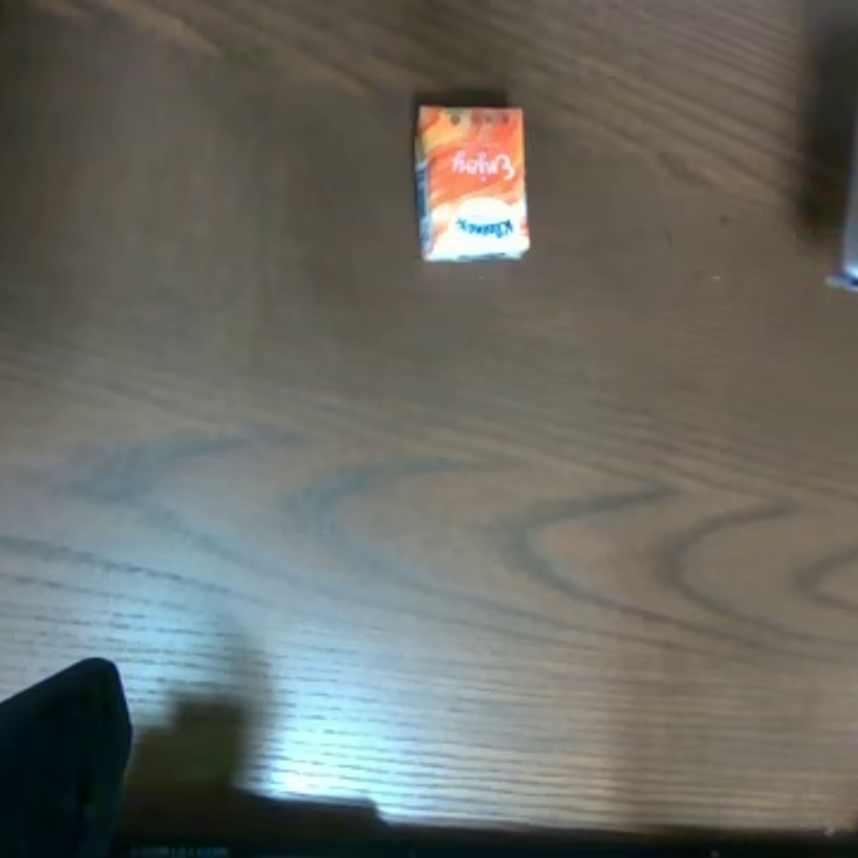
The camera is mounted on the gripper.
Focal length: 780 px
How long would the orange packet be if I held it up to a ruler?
Around 76 mm long.

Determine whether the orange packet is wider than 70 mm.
No

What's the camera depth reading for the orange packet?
About 389 mm.

